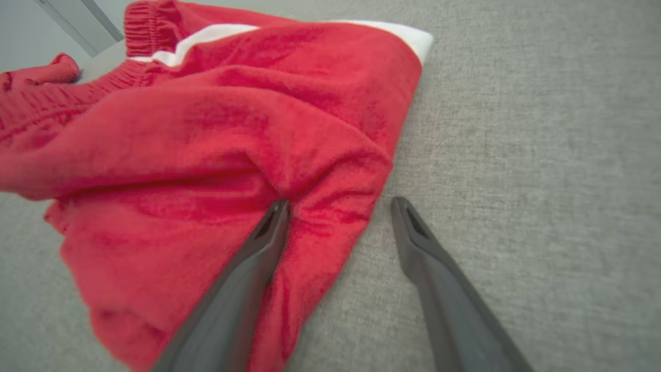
Q1. How big is the depth gap between the surface at [268, 66] and the surface at [317, 328]? Give it in cm.
A1. 2.7

Q2. Depth estimate for the surface at [564, 145], please. Give it in cm.
A2. 8.9

Q3. Camera distance of the surface at [427, 139]? Give it in cm.
A3. 10.5

Q4. For this image, determine the depth of the surface at [415, 232]. Give it in cm.
A4. 8.1

Q5. Guess how far the surface at [414, 347] is from the lens. Give it in cm.
A5. 7.2

Q6. What's the depth to the surface at [244, 133]? Give it in cm.
A6. 9.1

